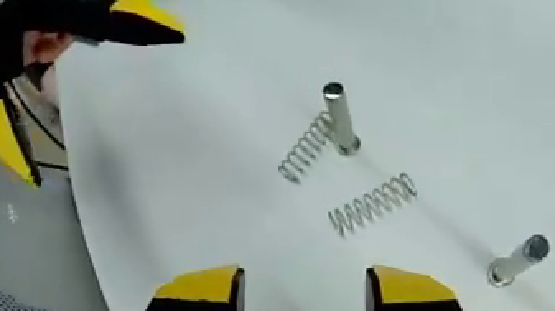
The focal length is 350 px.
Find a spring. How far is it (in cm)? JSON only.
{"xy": [397, 191], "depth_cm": 20.0}
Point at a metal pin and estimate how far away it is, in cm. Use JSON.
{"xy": [341, 134], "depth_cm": 21.1}
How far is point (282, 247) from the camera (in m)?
0.199
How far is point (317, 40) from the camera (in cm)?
30.3
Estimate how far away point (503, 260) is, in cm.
14.5
